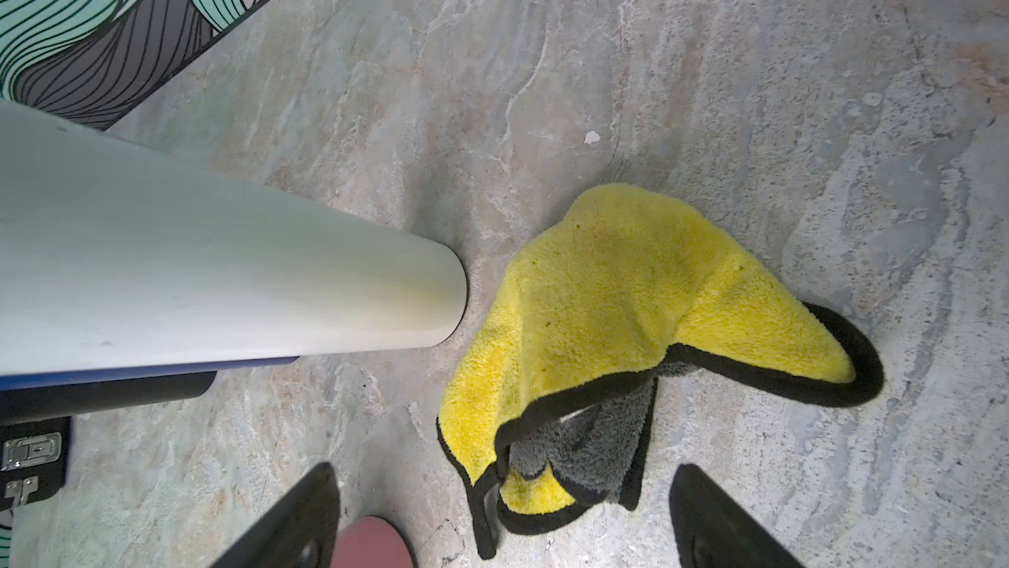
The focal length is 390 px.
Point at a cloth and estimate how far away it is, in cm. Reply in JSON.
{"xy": [630, 290], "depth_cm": 15.1}
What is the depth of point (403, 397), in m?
0.26
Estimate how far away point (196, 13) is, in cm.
44.1
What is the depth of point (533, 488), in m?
0.18
